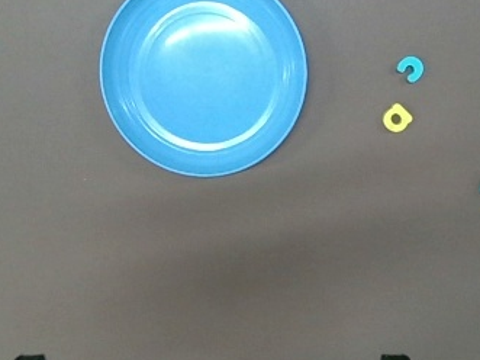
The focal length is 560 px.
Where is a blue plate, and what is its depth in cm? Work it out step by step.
Location: (203, 50)
Edge pixels: (100, 72), (306, 72)
Apparent size = 306 - 100 = 206 px
Actual size ≈ 19.7 cm
Distance = focal length * actual size / apparent size = 560 * 19.7 / 206 = 53.6 cm
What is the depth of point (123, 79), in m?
0.548
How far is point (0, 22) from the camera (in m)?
0.551
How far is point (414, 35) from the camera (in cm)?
54.9
